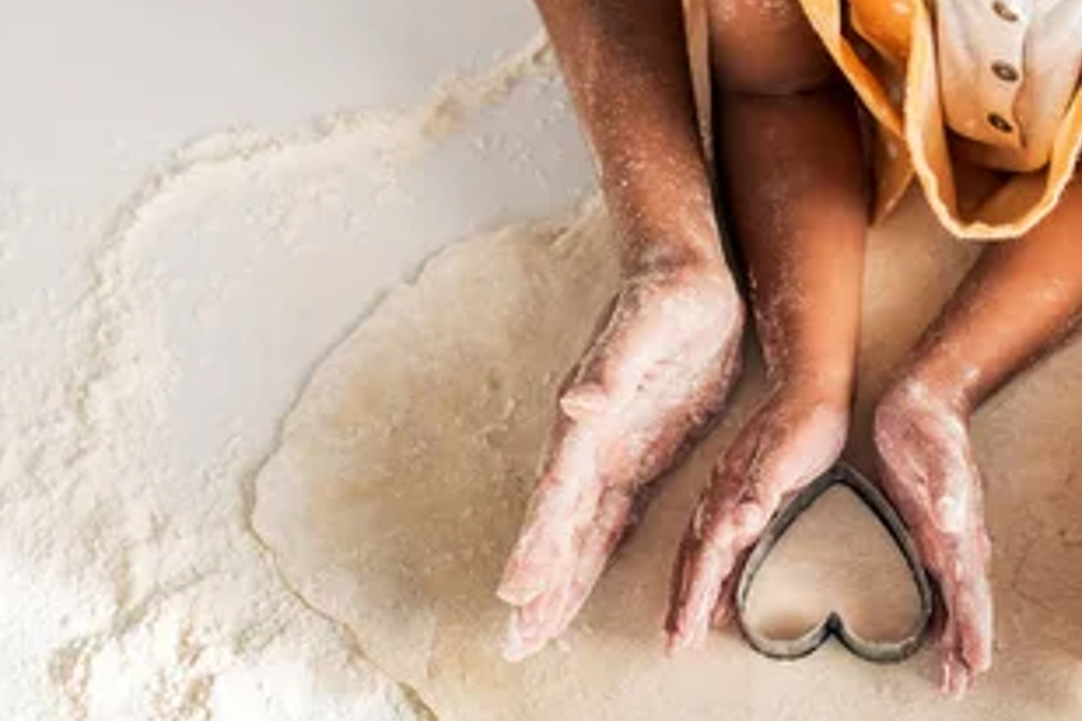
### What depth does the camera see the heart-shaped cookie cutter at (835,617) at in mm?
1057 mm or so.

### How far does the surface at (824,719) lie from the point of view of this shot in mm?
It's 1063 mm away.

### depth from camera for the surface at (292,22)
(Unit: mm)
Roughly 1170 mm from the viewpoint.

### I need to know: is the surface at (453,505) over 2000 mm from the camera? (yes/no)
no

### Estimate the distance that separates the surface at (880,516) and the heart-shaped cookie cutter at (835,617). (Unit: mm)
approx 39 mm

